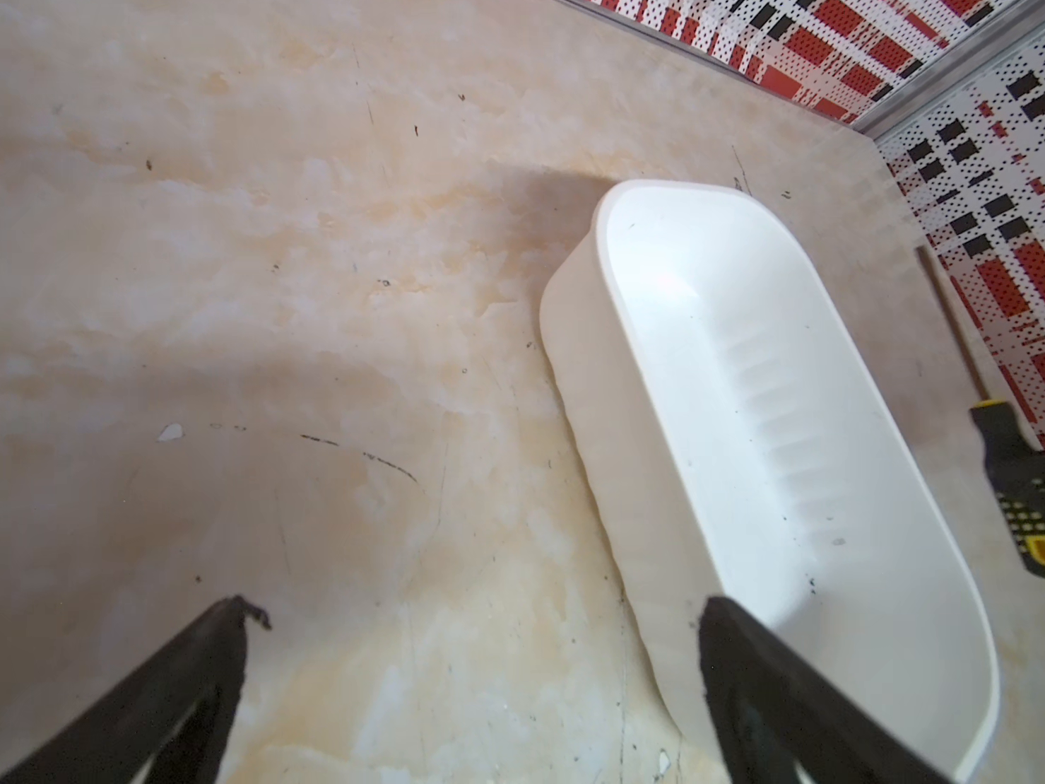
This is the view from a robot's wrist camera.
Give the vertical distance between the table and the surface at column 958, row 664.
approximately 2.3 inches

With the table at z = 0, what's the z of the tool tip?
approximately 3.3 inches

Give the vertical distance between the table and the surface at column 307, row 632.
approximately 0.0 inches

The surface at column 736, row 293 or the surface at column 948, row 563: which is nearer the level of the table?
the surface at column 736, row 293

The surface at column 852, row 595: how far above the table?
approximately 0.8 inches

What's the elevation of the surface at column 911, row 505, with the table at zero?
approximately 2.4 inches

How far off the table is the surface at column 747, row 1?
approximately 1.9 inches

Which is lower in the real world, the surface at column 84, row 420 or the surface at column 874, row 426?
the surface at column 84, row 420

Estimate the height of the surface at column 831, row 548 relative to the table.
approximately 0.8 inches

